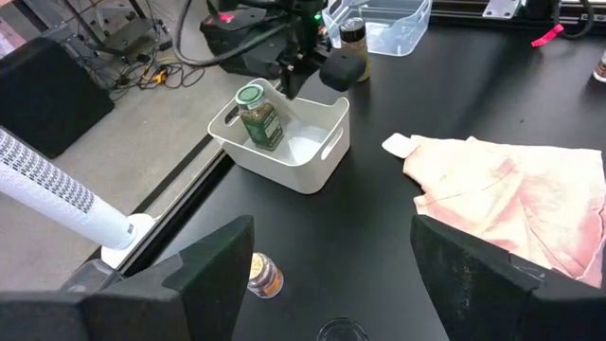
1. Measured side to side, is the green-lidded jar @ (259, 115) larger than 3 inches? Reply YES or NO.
NO
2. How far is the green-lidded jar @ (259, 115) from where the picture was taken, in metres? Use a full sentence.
From the lens, the green-lidded jar @ (259, 115) is about 0.464 metres away.
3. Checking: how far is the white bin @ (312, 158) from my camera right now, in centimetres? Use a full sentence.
The white bin @ (312, 158) appears at a camera distance of 39.4 centimetres.
